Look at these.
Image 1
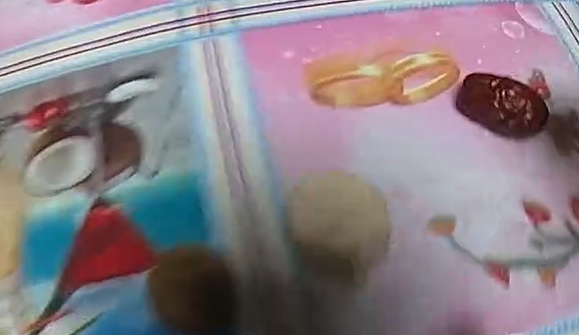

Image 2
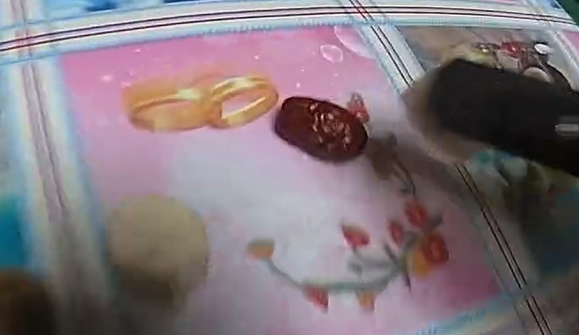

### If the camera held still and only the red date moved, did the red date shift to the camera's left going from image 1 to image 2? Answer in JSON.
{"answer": "yes"}

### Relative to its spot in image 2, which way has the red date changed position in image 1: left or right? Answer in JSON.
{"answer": "right"}

